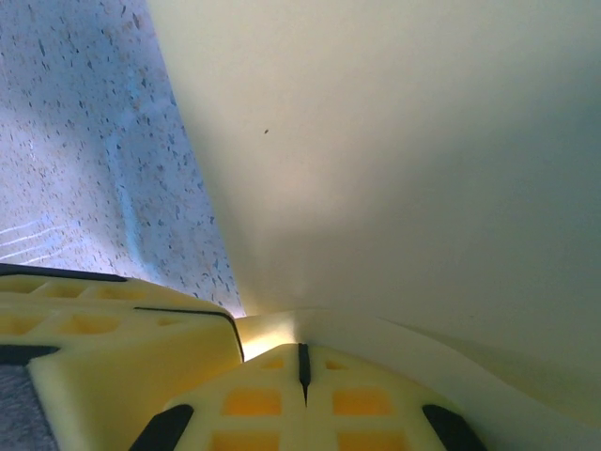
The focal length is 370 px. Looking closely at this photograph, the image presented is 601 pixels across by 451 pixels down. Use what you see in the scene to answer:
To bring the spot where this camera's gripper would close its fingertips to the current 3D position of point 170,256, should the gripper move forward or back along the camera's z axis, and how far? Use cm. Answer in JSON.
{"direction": "forward", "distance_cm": 3.3}

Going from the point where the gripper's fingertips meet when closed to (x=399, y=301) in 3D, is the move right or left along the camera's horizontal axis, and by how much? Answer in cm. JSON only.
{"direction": "right", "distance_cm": 1.7}

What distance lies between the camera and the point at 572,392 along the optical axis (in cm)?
5.5

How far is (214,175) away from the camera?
0.094 m

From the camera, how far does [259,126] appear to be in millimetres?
78

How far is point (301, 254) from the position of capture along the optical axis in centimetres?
8.2

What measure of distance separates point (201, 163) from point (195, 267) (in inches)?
1.45

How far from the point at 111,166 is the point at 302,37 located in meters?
0.099

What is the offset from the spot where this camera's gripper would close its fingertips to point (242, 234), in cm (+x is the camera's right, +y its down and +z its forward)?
(-1.7, -3.3, 0.2)

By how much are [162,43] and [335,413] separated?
3.58 inches

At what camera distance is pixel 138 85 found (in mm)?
103

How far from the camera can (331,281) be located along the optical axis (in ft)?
0.260

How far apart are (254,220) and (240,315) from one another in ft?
0.114

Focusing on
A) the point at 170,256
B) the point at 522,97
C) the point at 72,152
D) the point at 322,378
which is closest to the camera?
the point at 522,97

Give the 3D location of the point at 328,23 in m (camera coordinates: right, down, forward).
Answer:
(0.004, -0.034, 0.060)

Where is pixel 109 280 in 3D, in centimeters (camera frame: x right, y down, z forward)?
(-5.2, 1.4, 9.8)

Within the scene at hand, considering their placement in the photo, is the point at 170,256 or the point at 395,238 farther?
the point at 170,256

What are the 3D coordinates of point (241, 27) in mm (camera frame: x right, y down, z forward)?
(-12, -40, 72)

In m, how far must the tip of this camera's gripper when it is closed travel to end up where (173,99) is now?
0.077

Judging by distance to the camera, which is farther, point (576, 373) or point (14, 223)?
point (14, 223)

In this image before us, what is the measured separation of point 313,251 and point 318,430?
0.117ft

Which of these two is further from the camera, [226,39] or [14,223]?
[14,223]

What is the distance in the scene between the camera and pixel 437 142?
0.055 m

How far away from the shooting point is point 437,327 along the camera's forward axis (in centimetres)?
6.6

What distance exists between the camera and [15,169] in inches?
8.85

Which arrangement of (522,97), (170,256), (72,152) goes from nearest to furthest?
(522,97) < (170,256) < (72,152)

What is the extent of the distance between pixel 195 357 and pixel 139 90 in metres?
0.076
